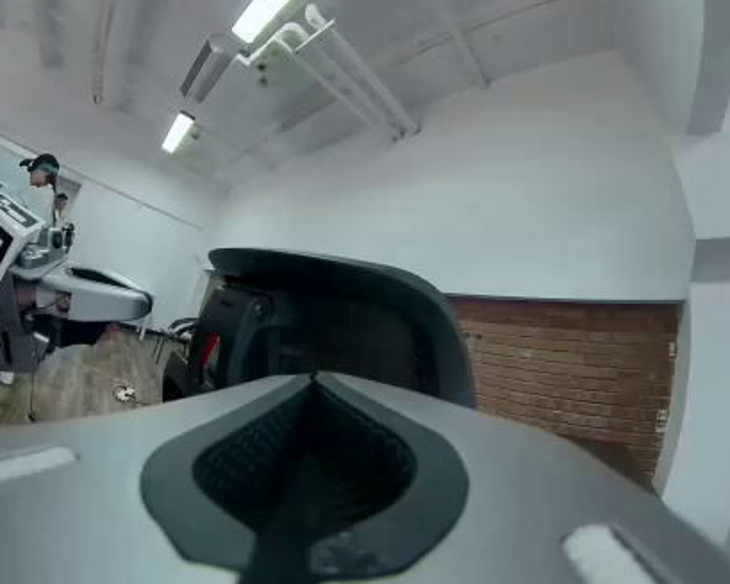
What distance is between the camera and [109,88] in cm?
201.9

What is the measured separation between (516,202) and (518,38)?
1.15 m

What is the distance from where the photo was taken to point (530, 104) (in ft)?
4.81

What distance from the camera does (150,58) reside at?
5.460ft

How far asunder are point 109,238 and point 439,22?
16.254 ft

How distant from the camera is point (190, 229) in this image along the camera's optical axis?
3.98 metres

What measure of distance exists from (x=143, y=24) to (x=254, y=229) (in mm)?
2778

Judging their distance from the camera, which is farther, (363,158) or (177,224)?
(177,224)

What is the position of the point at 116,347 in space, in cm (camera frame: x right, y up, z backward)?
(-295.6, -82.1, -249.5)

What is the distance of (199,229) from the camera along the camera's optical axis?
408.7 cm

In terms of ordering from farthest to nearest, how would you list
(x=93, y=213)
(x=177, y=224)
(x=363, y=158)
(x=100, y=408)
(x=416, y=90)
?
1. (x=177, y=224)
2. (x=93, y=213)
3. (x=363, y=158)
4. (x=416, y=90)
5. (x=100, y=408)

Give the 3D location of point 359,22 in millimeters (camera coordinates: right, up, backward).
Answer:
(54, 1893, -1369)

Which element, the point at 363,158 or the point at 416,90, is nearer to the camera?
the point at 416,90

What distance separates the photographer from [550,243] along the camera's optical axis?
1.33m

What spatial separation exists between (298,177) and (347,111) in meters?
1.04

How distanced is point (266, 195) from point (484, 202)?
2862 mm

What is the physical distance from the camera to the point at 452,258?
66.10 inches

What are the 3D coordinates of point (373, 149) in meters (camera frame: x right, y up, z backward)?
(0.119, 1.310, -2.299)

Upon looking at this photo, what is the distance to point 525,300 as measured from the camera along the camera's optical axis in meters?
1.44

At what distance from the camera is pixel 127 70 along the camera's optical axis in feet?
5.83

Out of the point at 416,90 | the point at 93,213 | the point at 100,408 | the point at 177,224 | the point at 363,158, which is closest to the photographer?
the point at 100,408

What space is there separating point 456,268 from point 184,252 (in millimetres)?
4335

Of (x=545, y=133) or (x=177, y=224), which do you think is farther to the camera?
(x=177, y=224)
